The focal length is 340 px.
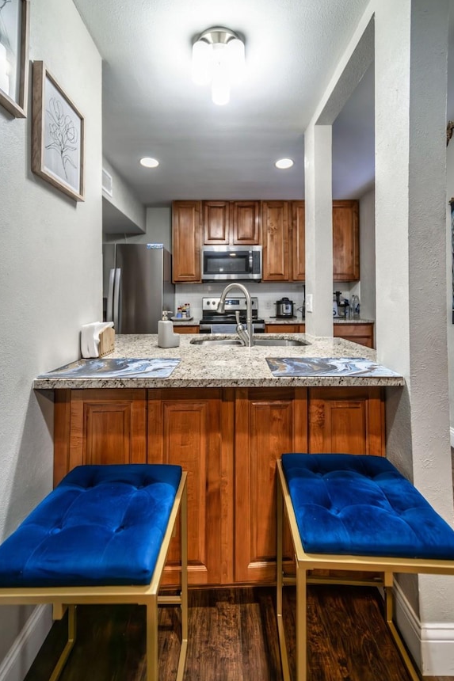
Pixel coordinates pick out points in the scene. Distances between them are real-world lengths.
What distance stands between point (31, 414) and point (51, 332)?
310 millimetres

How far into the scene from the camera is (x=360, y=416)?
1.32 m

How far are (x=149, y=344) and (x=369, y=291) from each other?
10.0ft

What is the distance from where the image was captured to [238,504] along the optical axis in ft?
4.34

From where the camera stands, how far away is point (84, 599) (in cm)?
69

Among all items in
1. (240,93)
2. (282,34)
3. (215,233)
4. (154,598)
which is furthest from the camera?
(215,233)

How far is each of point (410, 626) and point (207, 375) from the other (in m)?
1.04

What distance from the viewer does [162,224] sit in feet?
14.6

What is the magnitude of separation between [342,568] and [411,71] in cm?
147

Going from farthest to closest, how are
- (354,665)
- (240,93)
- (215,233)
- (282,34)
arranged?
(215,233)
(240,93)
(282,34)
(354,665)

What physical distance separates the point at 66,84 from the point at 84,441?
1.44m

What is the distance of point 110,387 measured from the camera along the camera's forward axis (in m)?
1.18

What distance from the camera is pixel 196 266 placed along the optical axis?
13.7 feet

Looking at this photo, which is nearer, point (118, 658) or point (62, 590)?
point (62, 590)

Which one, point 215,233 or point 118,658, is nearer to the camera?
point 118,658

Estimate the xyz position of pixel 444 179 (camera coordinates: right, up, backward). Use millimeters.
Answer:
(726, 539, -1129)

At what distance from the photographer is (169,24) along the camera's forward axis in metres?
1.51

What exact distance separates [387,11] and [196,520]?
81.4 inches

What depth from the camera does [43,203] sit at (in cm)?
120

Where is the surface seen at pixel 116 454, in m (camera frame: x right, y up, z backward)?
(-0.41, -0.42, -1.30)

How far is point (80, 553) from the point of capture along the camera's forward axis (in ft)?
2.36

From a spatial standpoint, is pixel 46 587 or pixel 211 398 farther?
pixel 211 398

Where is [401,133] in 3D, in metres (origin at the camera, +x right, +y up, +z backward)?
(0.60, 0.72, -1.16)
